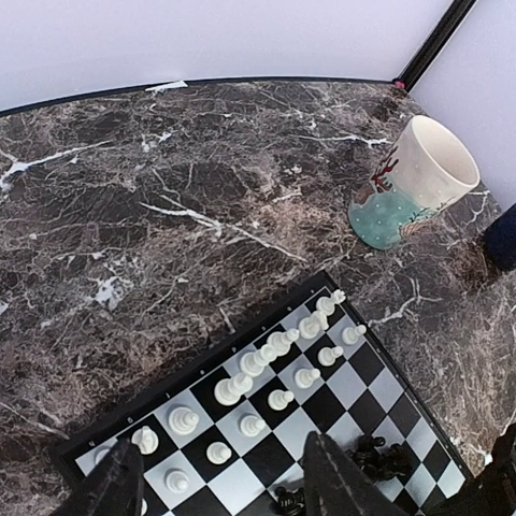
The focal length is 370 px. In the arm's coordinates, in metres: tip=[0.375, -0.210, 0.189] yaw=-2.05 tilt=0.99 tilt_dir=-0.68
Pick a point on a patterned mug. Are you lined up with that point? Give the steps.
Patterned mug: at (429, 171)
Spot straight below the gripper: (152, 457)
Gap right in the picture ≈ 0.208 m
Gap up in the picture ≈ 0.213 m
Picture right, in the arm's axes = (cos(yaw), sin(yaw)) = (cos(-2.05), sin(-2.05)) = (-0.461, -0.887)
Picture up, in the arm's axes = (-sin(yaw), cos(yaw)) = (0.887, -0.461)
Move = gap right * picture right + gap up * picture up = 0.208 * (-0.461, -0.887) + 0.213 * (0.887, -0.461) = (0.093, -0.283) m
Target = tip + move = (0.375, -0.210) + (0.093, -0.283) = (0.468, -0.493) m
Length of the move = sqrt(0.093^2 + (-0.283)^2) = 0.298 m
Lined up (within 0.02 m)? 0.298 >= 0.02, so no
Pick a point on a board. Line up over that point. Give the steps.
Board: at (361, 397)
Spot straight below the gripper: (152, 457)
Gap right in the picture ≈ 0.171 m
Gap up in the picture ≈ 0.045 m
Picture right, in the arm's axes = (cos(yaw), sin(yaw)) = (cos(-2.05), sin(-2.05)) = (-0.461, -0.887)
Picture up, in the arm's axes = (-sin(yaw), cos(yaw)) = (0.887, -0.461)
Move = gap right * picture right + gap up * picture up = 0.171 * (-0.461, -0.887) + 0.045 * (0.887, -0.461) = (-0.039, -0.172) m
Target = tip + move = (0.375, -0.210) + (-0.039, -0.172) = (0.336, -0.382) m
Length of the move = sqrt((-0.039)^2 + (-0.172)^2) = 0.176 m
Lined up to begin with (within 0.02 m)? 0.176 >= 0.02, so no
